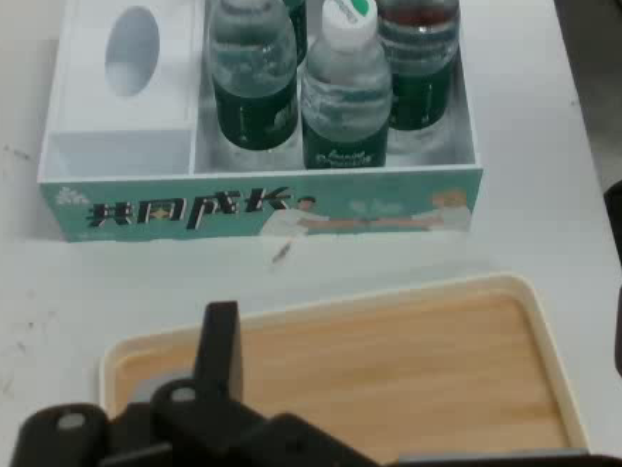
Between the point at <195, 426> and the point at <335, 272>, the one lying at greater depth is the point at <335, 272>.
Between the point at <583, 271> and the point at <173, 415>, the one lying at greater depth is the point at <583, 271>.
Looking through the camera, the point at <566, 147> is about 26.3 inches away.
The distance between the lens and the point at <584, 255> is 24.4 inches.
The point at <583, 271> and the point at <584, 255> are 0.5 inches apart.
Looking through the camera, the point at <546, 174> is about 25.8 inches away.
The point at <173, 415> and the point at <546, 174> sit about 22.3 inches from each other.
